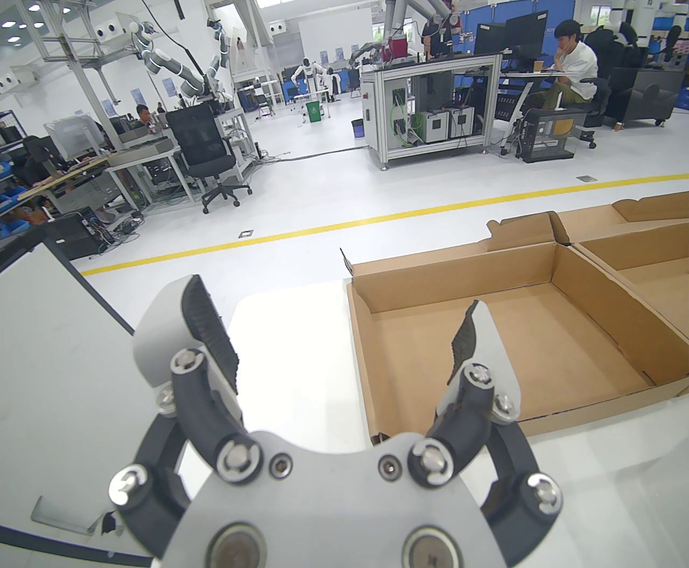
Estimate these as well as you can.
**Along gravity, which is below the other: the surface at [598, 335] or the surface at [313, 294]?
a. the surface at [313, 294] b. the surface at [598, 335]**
a

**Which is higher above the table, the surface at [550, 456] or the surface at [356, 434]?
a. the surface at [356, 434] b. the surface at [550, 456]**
b

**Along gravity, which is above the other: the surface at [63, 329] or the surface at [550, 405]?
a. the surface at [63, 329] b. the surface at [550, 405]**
a

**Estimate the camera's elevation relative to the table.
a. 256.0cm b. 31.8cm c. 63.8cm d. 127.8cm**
b

